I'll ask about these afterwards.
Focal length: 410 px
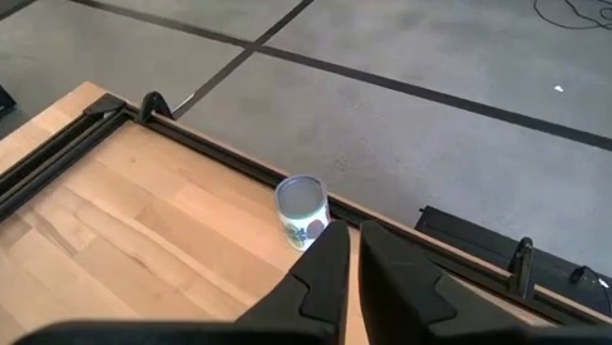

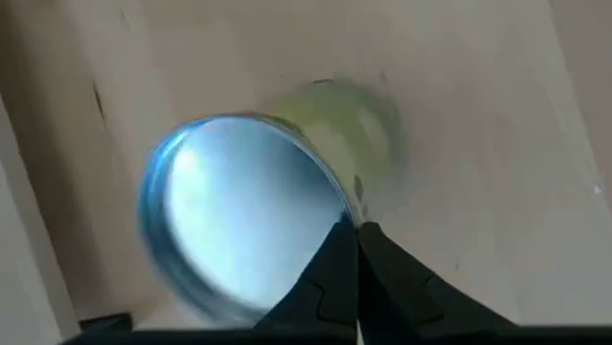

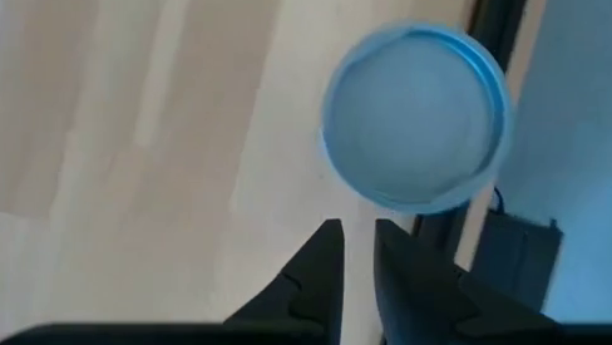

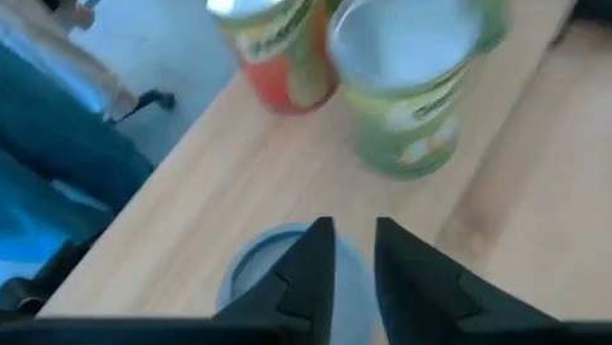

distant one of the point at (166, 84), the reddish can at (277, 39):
point at (166, 84)
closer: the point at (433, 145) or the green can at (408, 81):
green can at (408, 81)
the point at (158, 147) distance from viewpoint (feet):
5
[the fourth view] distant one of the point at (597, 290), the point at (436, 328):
point at (597, 290)
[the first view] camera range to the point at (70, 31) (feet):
10
